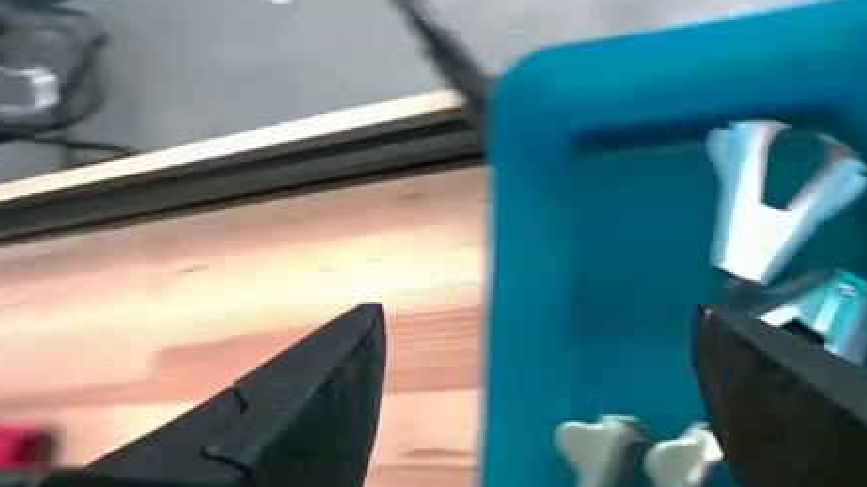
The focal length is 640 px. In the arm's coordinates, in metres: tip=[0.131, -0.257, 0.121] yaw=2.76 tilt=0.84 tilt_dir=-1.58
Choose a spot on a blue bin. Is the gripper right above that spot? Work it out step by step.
Blue bin: at (609, 105)
Spot straight below the gripper: (662, 412)
Offset right in the image ≈ -0.003 m
Offset up in the image ≈ 0.104 m
Image right, in the arm's axes = (cos(yaw), sin(yaw)) = (cos(2.76), sin(2.76)) = (-0.928, 0.372)
Image up, in the arm's axes = (-sin(yaw), cos(yaw)) = (-0.372, -0.928)
Move = offset right × image right + offset up × image up = -0.003 × (-0.928, 0.372) + 0.104 × (-0.372, -0.928) = (-0.036, -0.098) m
Target = tip + move = (0.131, -0.257) + (-0.036, -0.098) = (0.095, -0.355) m
Length of the move = √((-0.036)² + (-0.098)²) = 0.104 m
Lined up (within 0.02 m)? 0.104 ≥ 0.02, so no
